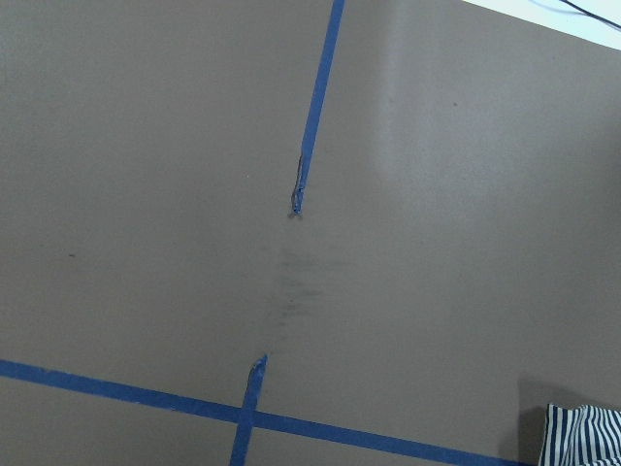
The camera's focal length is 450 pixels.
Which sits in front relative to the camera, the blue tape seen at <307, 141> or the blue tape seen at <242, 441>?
That would be the blue tape seen at <242, 441>.
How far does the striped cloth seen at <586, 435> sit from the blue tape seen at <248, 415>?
Best guess: 25.5 cm.
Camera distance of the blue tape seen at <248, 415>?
The camera is 30.7 cm from the blue tape seen at <248, 415>.
